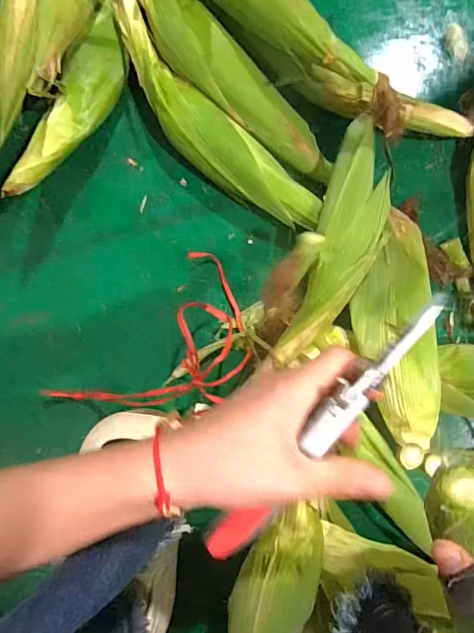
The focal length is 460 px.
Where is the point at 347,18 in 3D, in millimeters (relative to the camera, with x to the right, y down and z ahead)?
(132, -350, 541)

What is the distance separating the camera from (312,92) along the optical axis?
0.487 metres

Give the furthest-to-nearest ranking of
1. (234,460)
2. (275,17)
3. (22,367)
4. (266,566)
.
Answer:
1. (22,367)
2. (275,17)
3. (266,566)
4. (234,460)

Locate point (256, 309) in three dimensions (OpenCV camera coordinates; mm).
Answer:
(24, -7, 521)

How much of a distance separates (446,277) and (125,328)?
37.1 centimetres

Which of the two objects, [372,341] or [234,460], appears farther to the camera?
[372,341]

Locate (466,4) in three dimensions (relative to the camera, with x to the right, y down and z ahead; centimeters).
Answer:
(27.3, -36.9, 52.9)

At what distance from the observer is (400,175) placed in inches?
20.89

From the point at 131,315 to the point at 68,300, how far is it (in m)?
0.076

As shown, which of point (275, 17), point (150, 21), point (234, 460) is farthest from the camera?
point (150, 21)

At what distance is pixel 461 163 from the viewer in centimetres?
51.1

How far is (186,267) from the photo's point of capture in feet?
1.766

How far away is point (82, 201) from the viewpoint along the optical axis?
1.825 feet

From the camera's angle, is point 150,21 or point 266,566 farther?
point 150,21

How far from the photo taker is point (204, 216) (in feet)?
1.785

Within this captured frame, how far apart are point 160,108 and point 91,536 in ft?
1.392

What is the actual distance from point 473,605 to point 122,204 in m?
0.500

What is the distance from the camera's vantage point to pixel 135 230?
551mm

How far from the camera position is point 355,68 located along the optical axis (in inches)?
16.24

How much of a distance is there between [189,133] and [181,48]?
0.267 feet

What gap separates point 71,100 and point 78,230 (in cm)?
13.6

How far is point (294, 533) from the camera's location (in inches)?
15.37

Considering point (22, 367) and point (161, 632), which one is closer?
point (161, 632)
